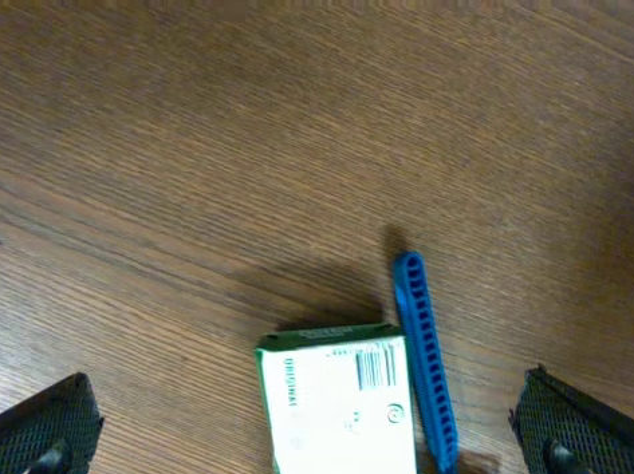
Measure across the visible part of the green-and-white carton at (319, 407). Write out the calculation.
True span ≈ 5.1 cm
Endpoints: (267, 412), (410, 401)
Apparent span = sqrt((410 - 267)^2 + (412 - 401)^2) = 143 px
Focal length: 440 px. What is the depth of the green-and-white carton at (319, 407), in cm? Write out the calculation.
Distance from the camera = focal length * true span / apparent span = 440 * 5.1 / 143 = 15.7 cm
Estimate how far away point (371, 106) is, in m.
0.18
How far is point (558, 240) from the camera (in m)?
0.18
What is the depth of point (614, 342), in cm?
18.6
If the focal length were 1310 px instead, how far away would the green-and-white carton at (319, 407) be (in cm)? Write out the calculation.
Distance from the camera = focal length * true span / apparent span = 1310 * 5.1 / 143 = 46.7 cm
